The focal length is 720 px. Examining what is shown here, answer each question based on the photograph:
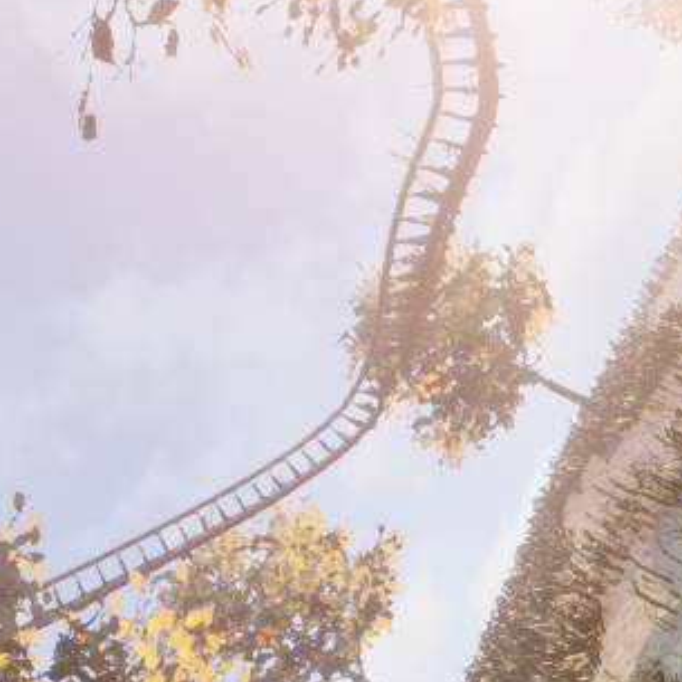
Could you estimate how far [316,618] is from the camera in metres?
28.0

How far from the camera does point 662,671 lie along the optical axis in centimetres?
1096

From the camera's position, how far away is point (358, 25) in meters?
9.09

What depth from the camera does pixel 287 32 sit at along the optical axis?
36.4 feet

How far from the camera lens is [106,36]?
7.52 meters

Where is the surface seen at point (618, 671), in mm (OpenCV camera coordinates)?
(5266, 6262, 13508)

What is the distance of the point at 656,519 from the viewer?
52.8ft

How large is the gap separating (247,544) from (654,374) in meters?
18.1

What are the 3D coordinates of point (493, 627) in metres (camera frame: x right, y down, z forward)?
(6.07, 11.35, 28.40)

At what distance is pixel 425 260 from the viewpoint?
23.9m

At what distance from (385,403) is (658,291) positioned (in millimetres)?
18513

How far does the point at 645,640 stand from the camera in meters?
12.7

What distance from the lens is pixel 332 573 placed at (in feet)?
108

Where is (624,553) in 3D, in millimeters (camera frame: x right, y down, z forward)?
(7004, 5219, 17506)

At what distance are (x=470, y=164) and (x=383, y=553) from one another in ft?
58.8
